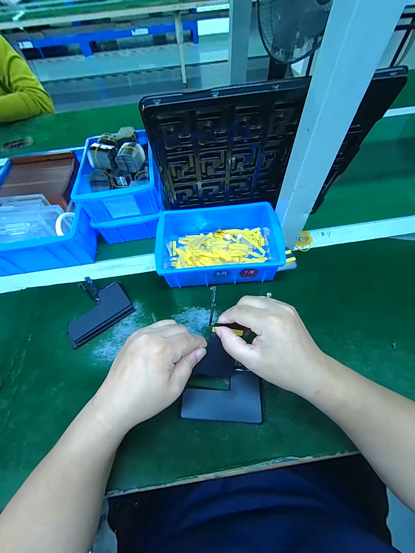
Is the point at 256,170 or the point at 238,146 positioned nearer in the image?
the point at 238,146

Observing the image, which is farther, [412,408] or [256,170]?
[256,170]

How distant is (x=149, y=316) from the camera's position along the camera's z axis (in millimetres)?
354

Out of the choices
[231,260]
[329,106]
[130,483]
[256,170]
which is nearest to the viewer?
[329,106]

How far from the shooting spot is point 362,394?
199 millimetres

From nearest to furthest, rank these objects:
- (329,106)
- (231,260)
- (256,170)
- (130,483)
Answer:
(329,106) < (130,483) < (256,170) < (231,260)

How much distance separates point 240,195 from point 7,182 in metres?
0.495

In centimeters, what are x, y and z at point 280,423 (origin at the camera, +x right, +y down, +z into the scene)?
(9.1, 18.3, 26.7)

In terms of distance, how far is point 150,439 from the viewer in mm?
267

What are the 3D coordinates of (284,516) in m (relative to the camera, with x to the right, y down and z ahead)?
(0.080, 0.250, 0.224)

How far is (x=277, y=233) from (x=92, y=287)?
0.326 metres

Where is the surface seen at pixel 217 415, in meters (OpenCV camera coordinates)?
(0.012, 0.166, 0.256)

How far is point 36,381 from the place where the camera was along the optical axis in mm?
308

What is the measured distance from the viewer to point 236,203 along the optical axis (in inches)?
15.76

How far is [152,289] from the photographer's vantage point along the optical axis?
15.12 inches

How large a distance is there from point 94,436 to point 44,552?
0.324 feet

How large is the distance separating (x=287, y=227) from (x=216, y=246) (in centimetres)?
12.7

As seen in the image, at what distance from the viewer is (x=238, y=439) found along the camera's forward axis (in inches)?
10.30

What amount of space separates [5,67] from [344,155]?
1.177 meters

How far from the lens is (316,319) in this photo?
0.336 meters

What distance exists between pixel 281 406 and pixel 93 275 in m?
0.370

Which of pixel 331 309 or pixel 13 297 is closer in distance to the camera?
pixel 331 309

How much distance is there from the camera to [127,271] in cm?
40.7
